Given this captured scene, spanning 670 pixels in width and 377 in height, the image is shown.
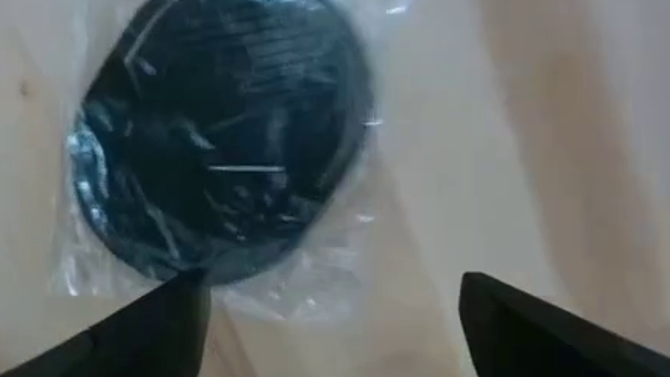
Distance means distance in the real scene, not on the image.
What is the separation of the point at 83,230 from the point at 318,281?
0.250ft

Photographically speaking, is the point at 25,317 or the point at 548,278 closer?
the point at 25,317

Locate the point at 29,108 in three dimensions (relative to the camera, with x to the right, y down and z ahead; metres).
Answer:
(-0.089, -0.024, 0.138)

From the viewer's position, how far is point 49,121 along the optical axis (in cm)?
14.0

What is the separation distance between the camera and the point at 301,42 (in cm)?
15.3

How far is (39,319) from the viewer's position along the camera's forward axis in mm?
146

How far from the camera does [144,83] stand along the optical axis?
0.468ft

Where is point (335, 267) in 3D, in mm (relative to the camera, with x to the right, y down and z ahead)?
(0, 26, 167)

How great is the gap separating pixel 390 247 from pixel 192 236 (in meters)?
0.066

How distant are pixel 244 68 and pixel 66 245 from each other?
7.7 cm

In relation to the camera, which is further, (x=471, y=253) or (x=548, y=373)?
(x=471, y=253)

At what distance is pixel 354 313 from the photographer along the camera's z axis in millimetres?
171

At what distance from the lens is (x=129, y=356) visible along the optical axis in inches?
2.48

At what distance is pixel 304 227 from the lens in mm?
161

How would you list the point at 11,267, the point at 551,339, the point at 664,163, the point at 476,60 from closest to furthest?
1. the point at 551,339
2. the point at 11,267
3. the point at 476,60
4. the point at 664,163

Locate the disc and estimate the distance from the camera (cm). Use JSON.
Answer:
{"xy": [220, 120], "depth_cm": 14.8}

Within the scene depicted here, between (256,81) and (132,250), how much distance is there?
2.52 inches

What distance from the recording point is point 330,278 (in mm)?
167
